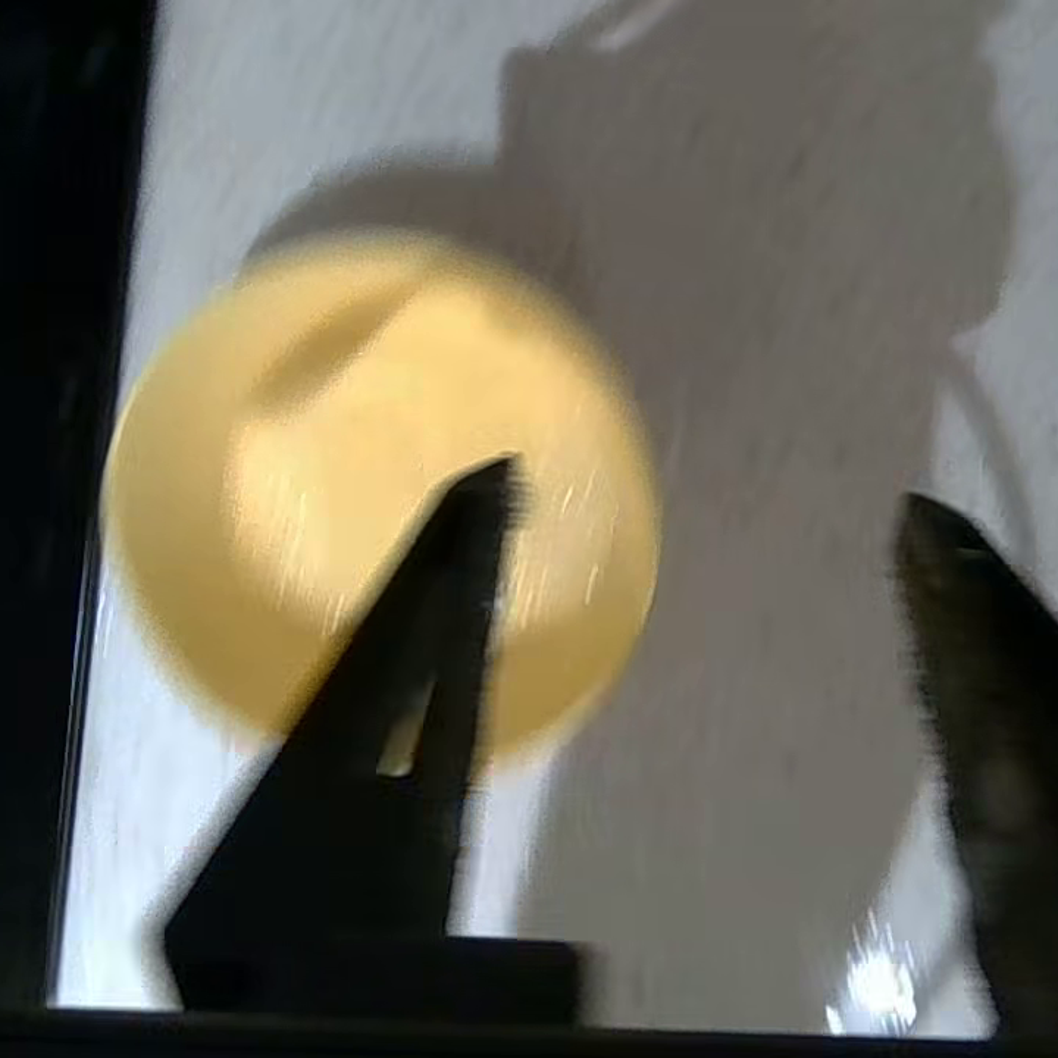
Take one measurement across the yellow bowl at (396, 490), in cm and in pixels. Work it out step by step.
Real size: about 14.4 cm
Endpoints: (109, 455), (657, 523)
Apparent size = sqrt((657 - 109)^2 + (523 - 455)^2) = 552 px
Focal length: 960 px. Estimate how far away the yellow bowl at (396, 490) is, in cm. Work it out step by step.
Depth = focal length * real size / apparent size = 960 * 14.4 / 552 = 25.0 cm
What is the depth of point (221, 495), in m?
0.259
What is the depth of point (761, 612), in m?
0.279
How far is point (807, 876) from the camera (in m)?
0.297
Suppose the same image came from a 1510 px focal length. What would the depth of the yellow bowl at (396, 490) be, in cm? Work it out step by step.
Depth = focal length * real size / apparent size = 1510 * 14.4 / 552 = 39.4 cm
